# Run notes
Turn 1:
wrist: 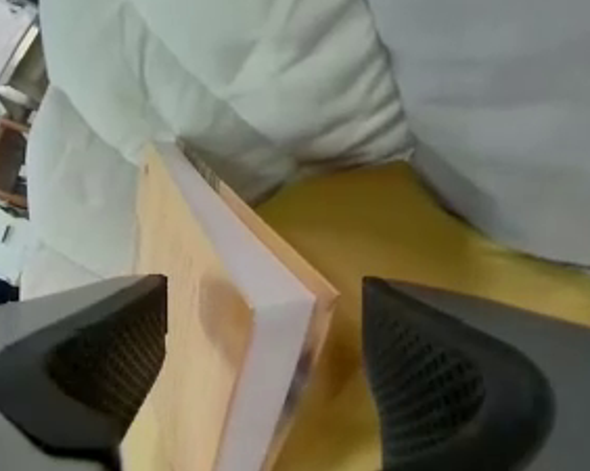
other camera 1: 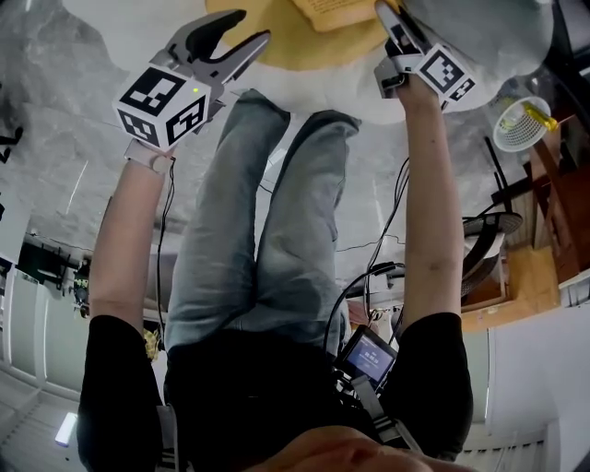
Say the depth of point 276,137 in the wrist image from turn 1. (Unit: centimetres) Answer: 22.1 cm
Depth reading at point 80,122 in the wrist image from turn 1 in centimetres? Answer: 32.8 cm
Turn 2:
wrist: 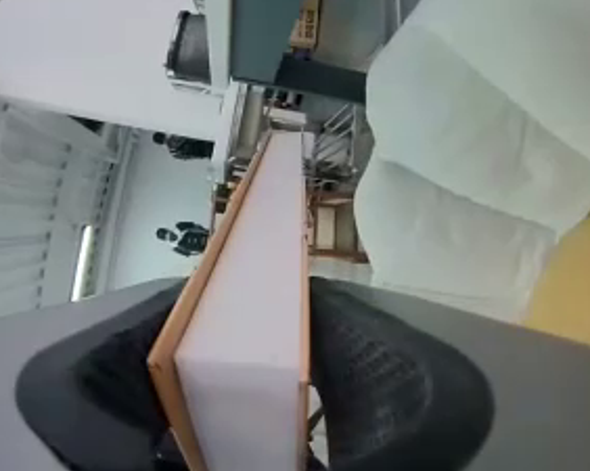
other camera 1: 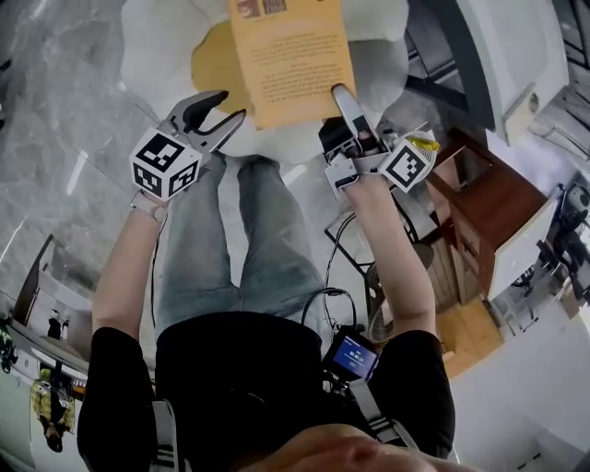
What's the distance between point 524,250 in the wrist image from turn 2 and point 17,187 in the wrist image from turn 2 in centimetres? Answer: 386.8 cm
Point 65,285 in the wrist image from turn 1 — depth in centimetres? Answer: 38.8 cm
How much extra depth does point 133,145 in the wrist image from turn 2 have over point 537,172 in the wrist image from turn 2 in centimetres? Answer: 413.3 cm
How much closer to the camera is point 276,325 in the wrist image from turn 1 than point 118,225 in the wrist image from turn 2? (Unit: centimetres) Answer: 454.2 cm
